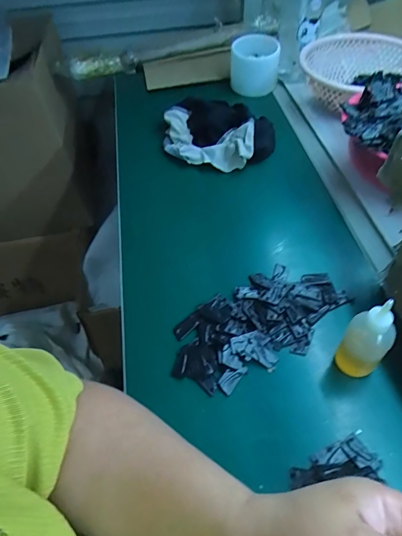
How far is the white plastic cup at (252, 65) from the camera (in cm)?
69.8
